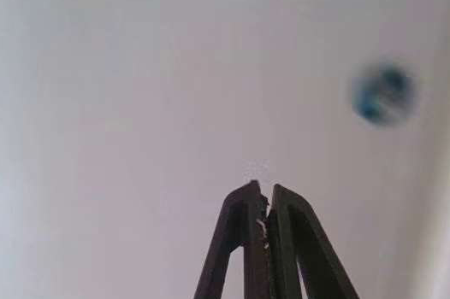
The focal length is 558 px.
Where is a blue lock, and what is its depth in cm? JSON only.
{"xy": [382, 94], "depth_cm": 49.0}
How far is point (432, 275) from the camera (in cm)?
61.1
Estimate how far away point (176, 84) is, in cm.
45.6
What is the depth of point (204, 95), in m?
0.465
